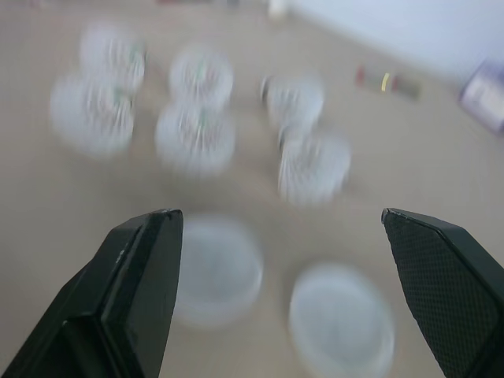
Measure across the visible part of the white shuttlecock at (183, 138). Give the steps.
Actual size: about 7.3 cm
Opposite edges: (155, 132), (233, 150)
Size in the image = sqrt((233 - 155)^2 + (150 - 132)^2) = 80 px
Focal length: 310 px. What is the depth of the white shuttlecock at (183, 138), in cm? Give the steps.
Depth = focal length * actual size / size in the image = 310 * 7.3 / 80 = 28.3 cm
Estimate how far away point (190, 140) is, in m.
0.28
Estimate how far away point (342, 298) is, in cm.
21.4
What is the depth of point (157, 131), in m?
0.28
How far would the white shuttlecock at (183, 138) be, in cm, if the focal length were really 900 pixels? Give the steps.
Depth = focal length * actual size / size in the image = 900 * 7.3 / 80 = 82.1 cm
